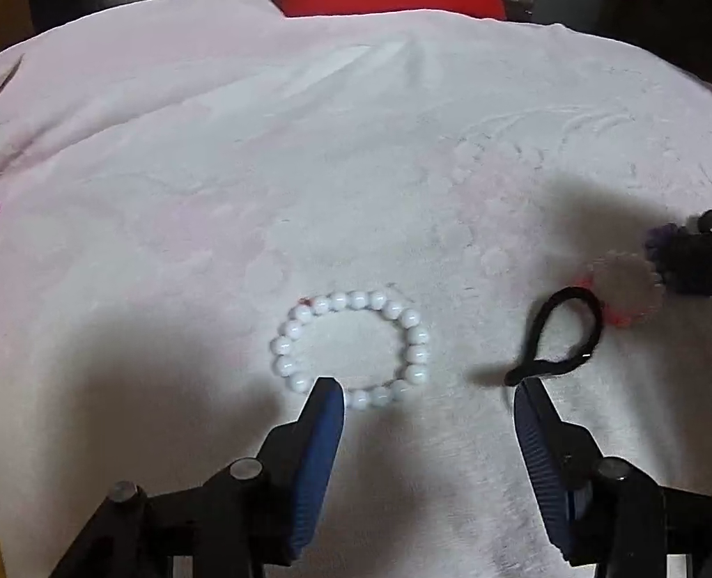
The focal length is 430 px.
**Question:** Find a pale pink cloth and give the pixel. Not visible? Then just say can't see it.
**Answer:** 356,148

